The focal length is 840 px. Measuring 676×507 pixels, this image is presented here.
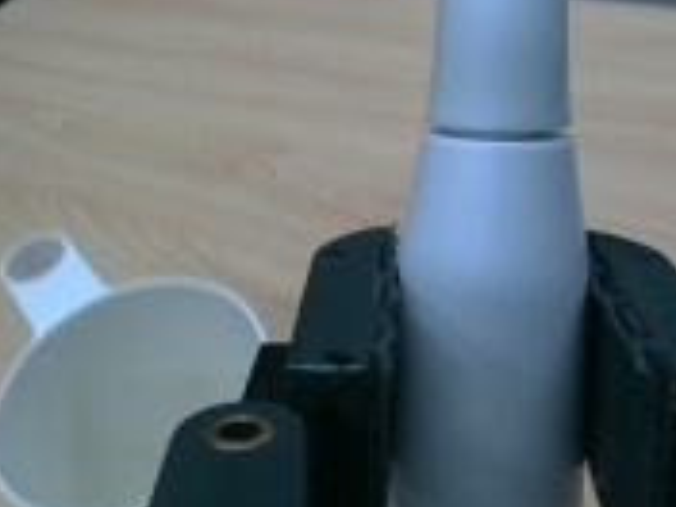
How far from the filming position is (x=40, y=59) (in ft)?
1.832

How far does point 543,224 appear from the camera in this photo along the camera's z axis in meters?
0.085

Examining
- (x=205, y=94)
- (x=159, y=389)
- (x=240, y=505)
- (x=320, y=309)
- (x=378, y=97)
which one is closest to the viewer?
(x=240, y=505)

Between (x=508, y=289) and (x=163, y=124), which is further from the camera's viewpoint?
(x=163, y=124)

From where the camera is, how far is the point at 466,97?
8.6 centimetres

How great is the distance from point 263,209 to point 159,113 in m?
0.117

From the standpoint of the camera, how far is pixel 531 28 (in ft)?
0.278

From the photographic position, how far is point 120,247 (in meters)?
0.410

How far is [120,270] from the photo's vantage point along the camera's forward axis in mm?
400

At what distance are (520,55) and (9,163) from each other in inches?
17.60

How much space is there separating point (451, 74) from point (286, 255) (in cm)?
29.7

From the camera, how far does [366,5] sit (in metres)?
0.516

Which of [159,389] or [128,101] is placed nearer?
[159,389]

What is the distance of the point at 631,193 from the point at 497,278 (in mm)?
298

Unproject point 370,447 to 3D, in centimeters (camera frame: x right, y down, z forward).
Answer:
(0.3, 1.7, 7.5)

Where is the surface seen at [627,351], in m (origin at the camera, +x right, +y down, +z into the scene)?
(0.028, 0.009, 0.079)

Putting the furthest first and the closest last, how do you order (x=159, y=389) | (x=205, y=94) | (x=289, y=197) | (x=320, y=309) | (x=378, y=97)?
1. (x=205, y=94)
2. (x=378, y=97)
3. (x=289, y=197)
4. (x=159, y=389)
5. (x=320, y=309)

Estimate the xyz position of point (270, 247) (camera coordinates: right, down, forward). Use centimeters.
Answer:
(-3.0, -0.3, 38.6)

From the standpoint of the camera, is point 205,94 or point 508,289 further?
point 205,94

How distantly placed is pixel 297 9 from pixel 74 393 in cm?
34.8

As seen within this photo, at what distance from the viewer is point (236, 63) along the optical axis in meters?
0.504

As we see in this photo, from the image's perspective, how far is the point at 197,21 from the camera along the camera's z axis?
0.549 meters

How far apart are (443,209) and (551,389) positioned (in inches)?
0.89
